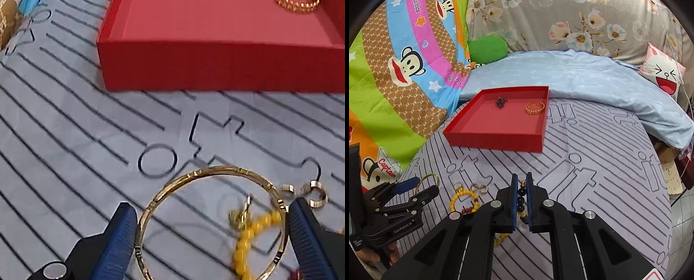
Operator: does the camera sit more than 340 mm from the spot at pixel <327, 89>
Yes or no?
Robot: no
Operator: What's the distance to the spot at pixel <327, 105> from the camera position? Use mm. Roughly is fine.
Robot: 242
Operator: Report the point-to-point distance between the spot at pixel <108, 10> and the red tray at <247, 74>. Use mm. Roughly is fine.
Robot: 122
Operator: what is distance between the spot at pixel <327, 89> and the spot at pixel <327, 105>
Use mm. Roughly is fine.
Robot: 14
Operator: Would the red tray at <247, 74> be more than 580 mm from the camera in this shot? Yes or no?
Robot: no
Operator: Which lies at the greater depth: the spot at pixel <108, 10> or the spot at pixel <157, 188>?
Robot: spot at pixel <108, 10>
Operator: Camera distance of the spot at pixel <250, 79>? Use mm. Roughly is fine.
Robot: 240
